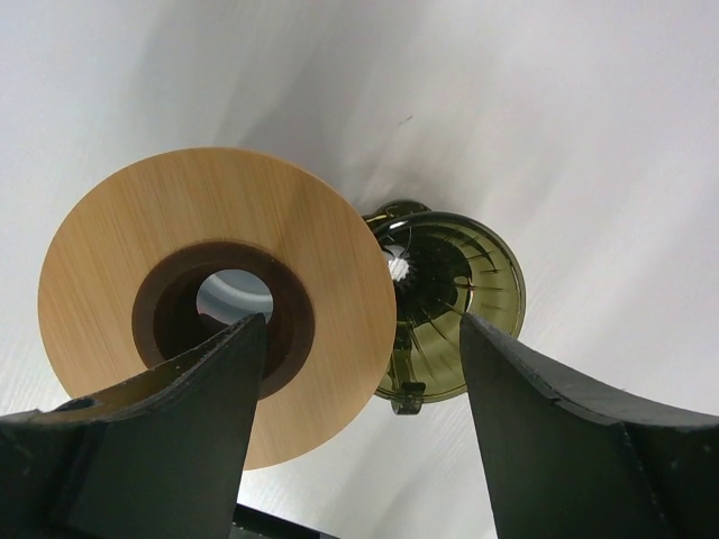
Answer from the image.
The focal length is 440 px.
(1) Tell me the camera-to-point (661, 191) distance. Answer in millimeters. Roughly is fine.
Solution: 320 mm
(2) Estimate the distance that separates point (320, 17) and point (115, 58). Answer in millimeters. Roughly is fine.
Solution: 122 mm
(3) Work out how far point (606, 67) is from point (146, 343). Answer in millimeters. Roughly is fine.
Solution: 318 mm
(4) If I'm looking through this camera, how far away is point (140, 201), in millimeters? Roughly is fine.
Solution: 143 mm
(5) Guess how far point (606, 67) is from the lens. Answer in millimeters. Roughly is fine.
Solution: 289 mm
